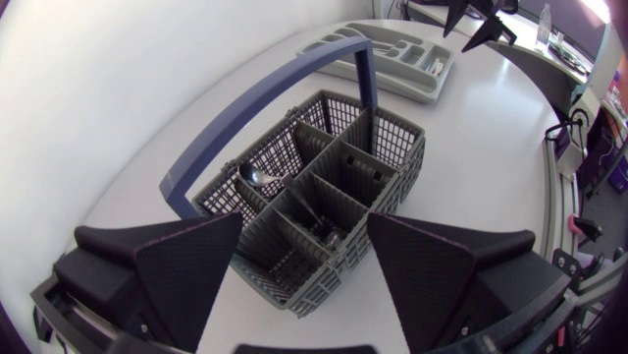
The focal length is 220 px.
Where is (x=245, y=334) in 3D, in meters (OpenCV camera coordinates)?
(-0.075, 0.221, 0.213)

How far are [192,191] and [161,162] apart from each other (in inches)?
6.35

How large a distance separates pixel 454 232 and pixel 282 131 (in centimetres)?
23.7

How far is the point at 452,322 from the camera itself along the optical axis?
40mm

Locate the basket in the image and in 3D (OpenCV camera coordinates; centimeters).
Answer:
[324, 187], at (1.9, 2.6, 21.6)

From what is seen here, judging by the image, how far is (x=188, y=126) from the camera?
0.52m

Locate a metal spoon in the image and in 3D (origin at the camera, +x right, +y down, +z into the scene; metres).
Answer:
(257,177), at (-0.051, 0.018, 0.236)

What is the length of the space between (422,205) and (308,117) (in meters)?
0.20

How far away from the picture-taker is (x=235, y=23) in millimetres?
597

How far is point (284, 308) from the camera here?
0.14m

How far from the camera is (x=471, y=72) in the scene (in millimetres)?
452

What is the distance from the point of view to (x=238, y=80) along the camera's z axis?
2.007 ft

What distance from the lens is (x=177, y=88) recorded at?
550 millimetres

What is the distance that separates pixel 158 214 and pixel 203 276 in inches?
15.29

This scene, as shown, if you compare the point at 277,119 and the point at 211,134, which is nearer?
the point at 211,134

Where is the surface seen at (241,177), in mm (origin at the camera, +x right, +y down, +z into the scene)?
(-67, 18, 231)

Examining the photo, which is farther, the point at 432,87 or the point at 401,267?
the point at 432,87

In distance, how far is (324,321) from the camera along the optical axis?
0.700ft

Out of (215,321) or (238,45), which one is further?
(238,45)
